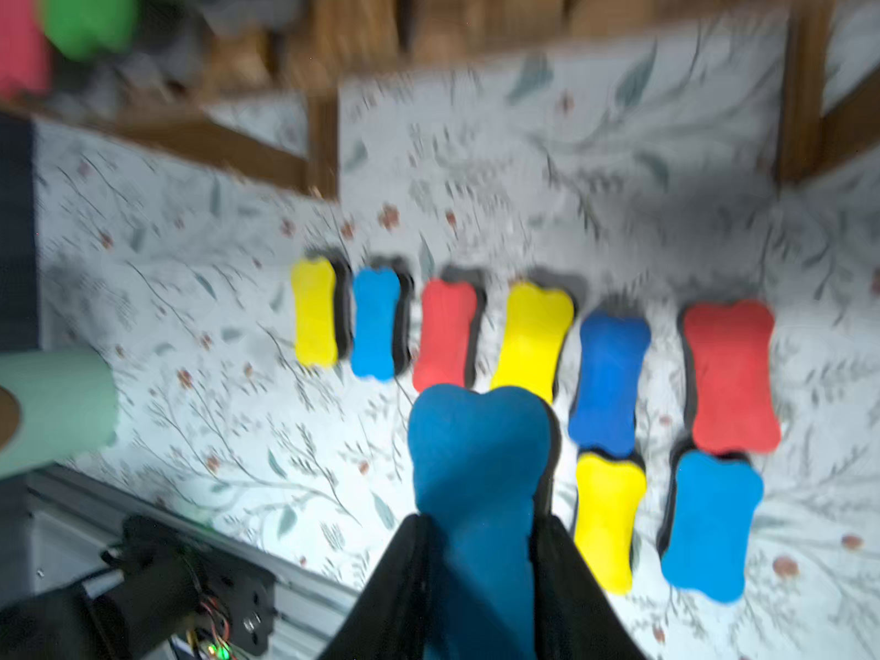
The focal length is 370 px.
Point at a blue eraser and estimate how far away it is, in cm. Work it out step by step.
Location: (614, 337)
Edges: (599, 449), (618, 318)
Size in pixels = √((618 - 599)² + (449 - 318)²) = 132 px
Real size ≈ 6.8 cm
Depth = focal length × real size / size in pixels = 370 × 6.8 / 132 = 19.1 cm
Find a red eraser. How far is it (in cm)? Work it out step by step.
Location: (727, 333)
Edges: (727, 305), (735, 450)
Size in pixels = √((735 - 727)² + (450 - 305)²) = 145 px
Real size ≈ 6.7 cm
Depth = focal length × real size / size in pixels = 370 × 6.7 / 145 = 17.1 cm
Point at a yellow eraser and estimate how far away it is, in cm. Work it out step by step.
Location: (540, 312)
Edges: (504, 333), (561, 348)
Size in pixels = √((561 - 504)² + (348 - 333)²) = 59 px
Real size ≈ 3.4 cm
Depth = focal length × real size / size in pixels = 370 × 3.4 / 59 = 21.3 cm
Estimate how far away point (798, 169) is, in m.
0.174
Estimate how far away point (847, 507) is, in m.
0.186
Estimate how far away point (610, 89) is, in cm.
21.3
